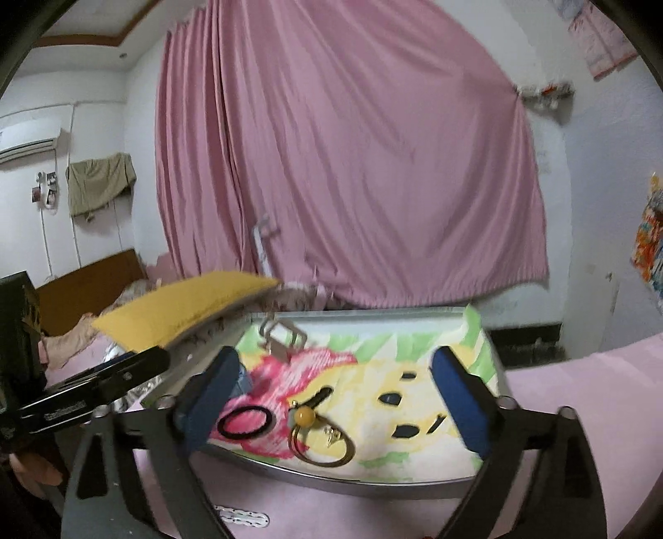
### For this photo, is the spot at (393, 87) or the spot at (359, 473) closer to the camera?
the spot at (359, 473)

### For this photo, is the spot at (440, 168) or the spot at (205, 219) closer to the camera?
the spot at (440, 168)

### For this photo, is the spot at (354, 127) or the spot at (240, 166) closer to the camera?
the spot at (354, 127)

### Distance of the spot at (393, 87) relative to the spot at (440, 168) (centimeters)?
46.8 cm

